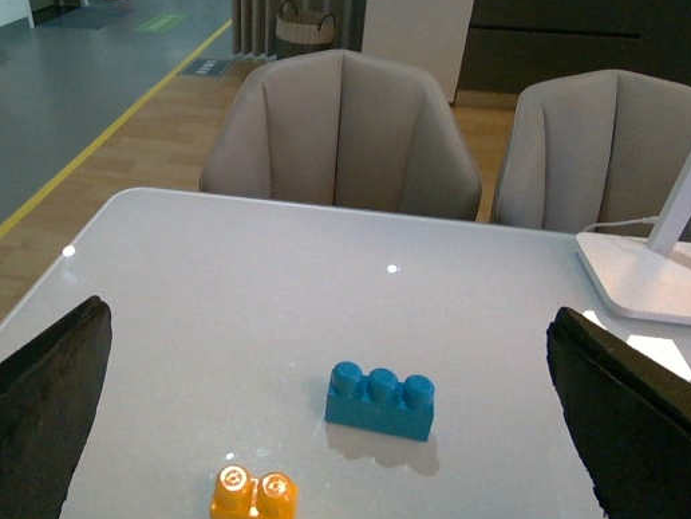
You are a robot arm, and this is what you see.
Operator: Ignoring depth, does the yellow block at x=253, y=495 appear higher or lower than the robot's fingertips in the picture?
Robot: The yellow block at x=253, y=495 is lower in the picture.
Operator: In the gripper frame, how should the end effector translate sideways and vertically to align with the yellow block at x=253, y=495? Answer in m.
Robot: Move the gripper 0.026 metres left and 0.306 metres down.
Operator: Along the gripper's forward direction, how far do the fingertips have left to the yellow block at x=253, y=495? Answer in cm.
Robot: 15.4 centimetres more.
